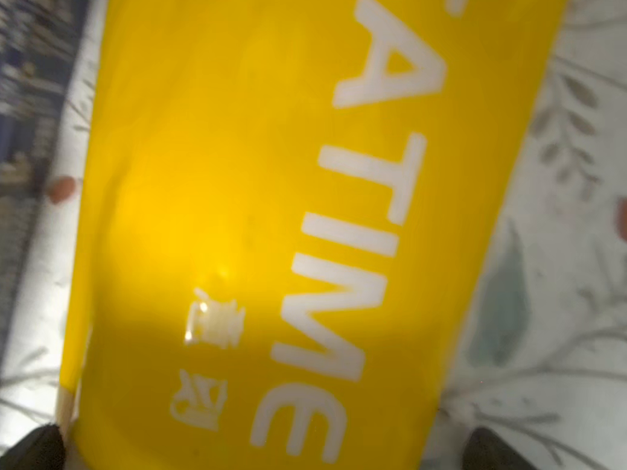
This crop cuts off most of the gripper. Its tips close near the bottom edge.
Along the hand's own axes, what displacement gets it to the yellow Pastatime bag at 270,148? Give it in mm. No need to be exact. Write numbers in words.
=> Left by zero millimetres / up by seventy millimetres / back by two millimetres
